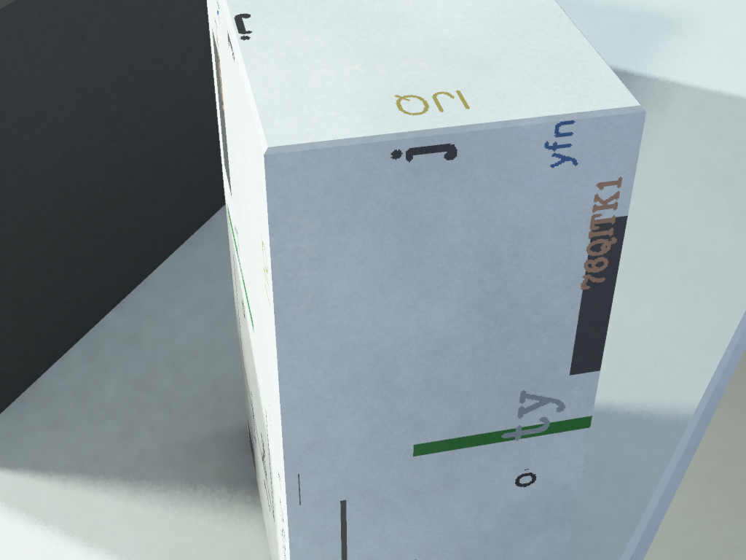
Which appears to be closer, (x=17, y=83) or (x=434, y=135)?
(x=434, y=135)

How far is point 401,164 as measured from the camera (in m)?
0.181

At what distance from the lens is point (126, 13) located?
34.8 cm

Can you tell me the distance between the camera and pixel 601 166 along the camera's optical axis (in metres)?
0.190

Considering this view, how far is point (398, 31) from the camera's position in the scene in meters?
0.206

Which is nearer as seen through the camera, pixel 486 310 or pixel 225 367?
pixel 486 310

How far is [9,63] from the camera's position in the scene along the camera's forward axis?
308 mm

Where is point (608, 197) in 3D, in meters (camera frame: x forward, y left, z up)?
(0.194, -0.041, 0.014)

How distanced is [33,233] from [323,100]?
180 mm

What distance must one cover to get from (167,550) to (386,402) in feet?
0.405

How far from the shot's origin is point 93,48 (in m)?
0.339

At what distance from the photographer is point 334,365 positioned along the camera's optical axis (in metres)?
0.204

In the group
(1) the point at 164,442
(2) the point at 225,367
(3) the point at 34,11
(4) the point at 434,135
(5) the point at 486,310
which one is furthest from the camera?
(2) the point at 225,367

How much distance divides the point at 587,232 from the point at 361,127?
4.7 cm

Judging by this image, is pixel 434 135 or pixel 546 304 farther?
pixel 546 304

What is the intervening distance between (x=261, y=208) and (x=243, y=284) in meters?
0.077

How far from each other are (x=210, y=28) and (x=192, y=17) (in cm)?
12.8

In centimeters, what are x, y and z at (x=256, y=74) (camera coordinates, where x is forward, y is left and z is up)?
(19.3, 2.0, 3.5)

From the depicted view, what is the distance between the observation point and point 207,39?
39.3 centimetres

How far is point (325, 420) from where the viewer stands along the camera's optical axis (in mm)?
213

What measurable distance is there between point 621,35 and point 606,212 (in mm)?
386

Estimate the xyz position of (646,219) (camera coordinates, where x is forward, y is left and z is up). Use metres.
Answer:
(0.434, -0.106, 0.023)

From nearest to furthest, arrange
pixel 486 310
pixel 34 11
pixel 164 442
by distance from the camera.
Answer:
pixel 486 310
pixel 34 11
pixel 164 442
